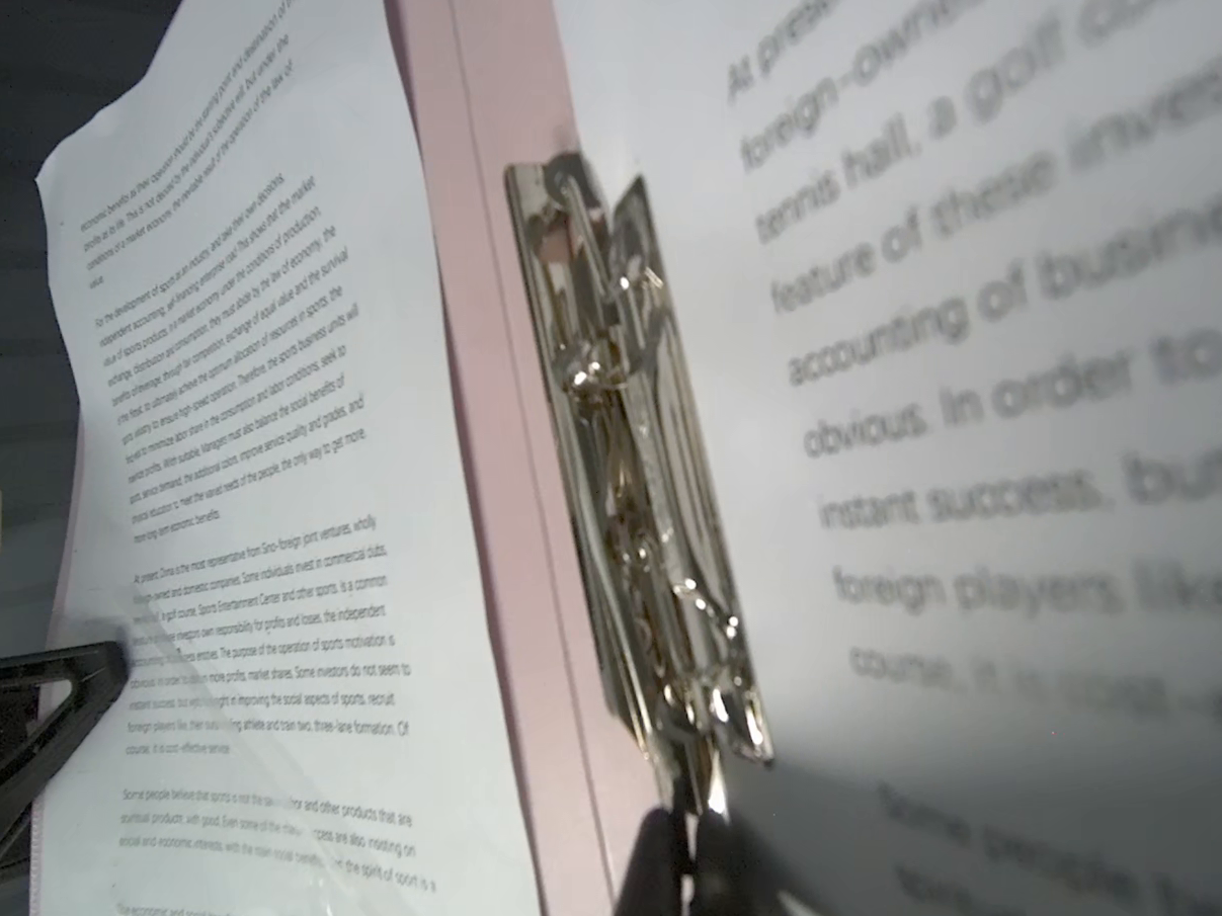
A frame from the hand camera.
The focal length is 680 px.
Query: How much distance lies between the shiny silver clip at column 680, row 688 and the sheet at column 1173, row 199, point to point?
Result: About 0.076 m.
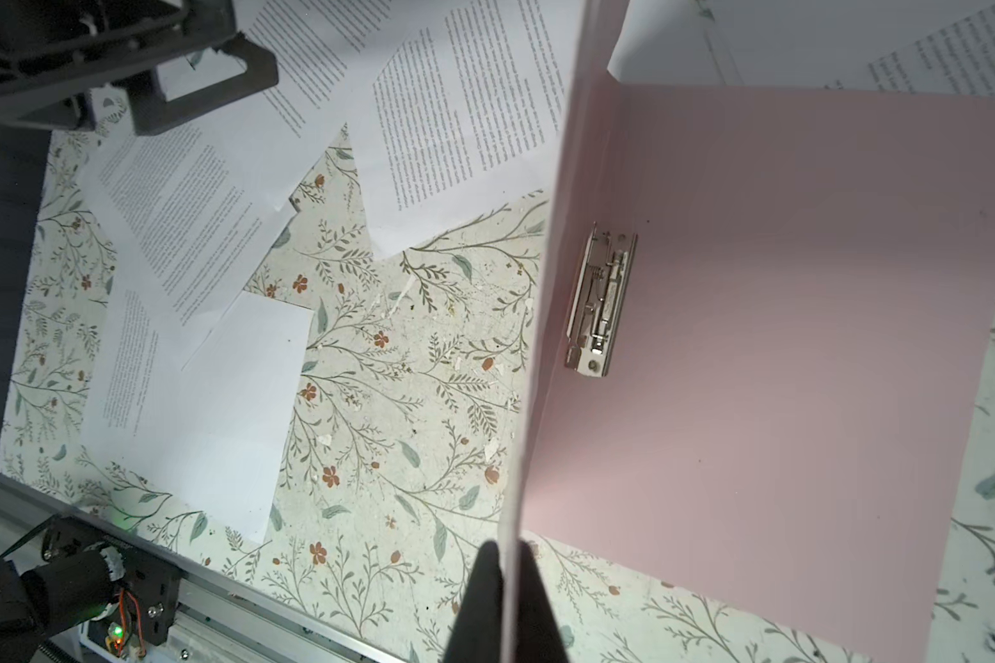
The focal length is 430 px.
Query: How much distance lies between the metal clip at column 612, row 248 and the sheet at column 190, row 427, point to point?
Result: About 0.448 m.
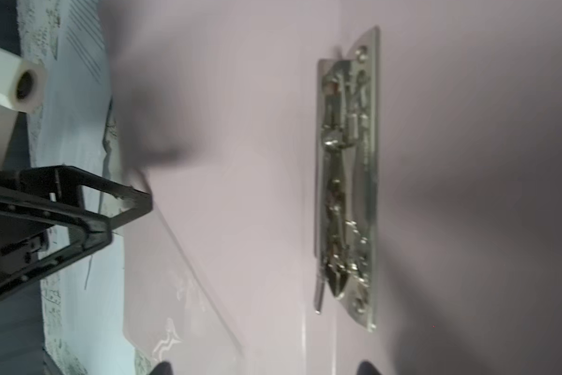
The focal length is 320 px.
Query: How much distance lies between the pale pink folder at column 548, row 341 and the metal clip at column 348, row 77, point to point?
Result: About 0.110 m.
